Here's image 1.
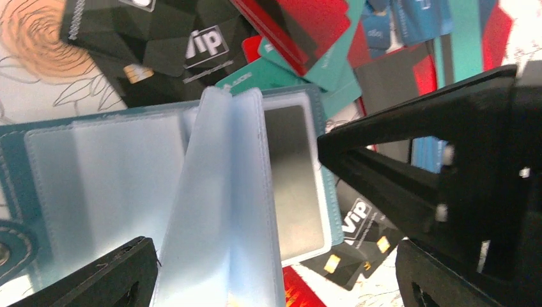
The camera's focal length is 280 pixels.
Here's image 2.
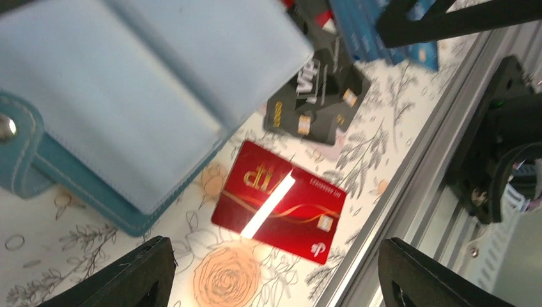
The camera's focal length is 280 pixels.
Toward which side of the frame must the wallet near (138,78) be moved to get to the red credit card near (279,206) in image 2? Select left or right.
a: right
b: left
a: right
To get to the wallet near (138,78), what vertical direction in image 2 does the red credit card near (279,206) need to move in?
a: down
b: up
b: up
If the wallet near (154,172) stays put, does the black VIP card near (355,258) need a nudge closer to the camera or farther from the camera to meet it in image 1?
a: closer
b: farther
a: closer
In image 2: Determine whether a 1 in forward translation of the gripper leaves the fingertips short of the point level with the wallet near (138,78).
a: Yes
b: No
a: Yes
